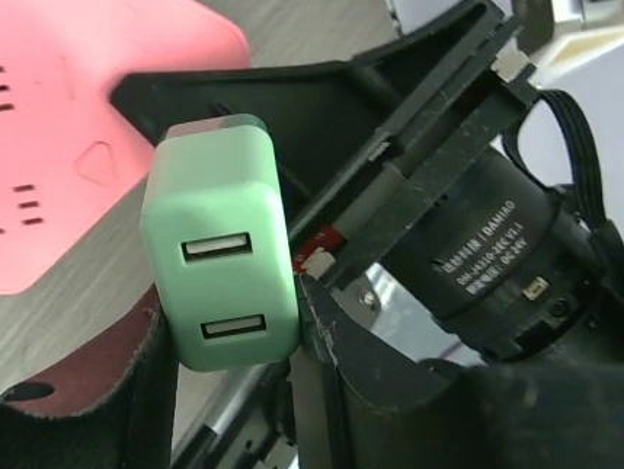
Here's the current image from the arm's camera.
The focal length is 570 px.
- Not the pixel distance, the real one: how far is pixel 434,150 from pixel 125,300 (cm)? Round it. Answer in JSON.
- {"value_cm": 18}
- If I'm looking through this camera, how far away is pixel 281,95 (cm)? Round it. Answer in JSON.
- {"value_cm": 18}
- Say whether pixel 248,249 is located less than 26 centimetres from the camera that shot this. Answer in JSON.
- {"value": true}
